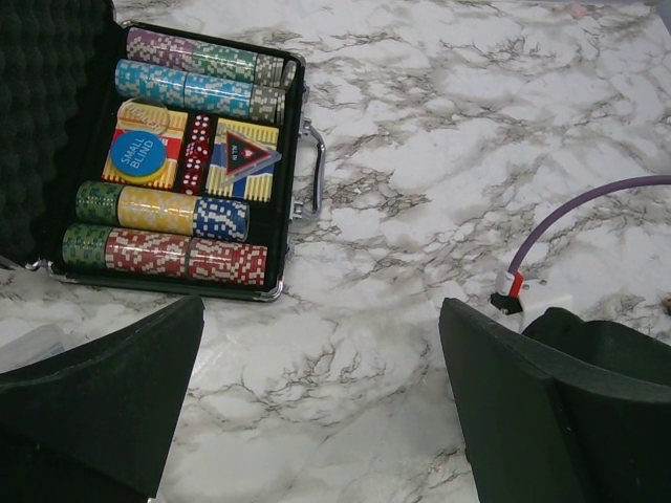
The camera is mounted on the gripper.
How far ahead of the fingertips, in the direction they point, is the dark red triangle, in inches? Tell me briefly.
10.8 inches from the fingertips.
Is the gripper currently to the right of the metal handle at (304, 212), so that it must move left? (Y/N)
Y
gap between jaw tips and the case at (64, 46), in inches? Tell me briefly.
15.2 inches from the fingertips.
With respect to the gripper, is the dark red triangle located on the left or on the right? Tell me briefly.
Left.
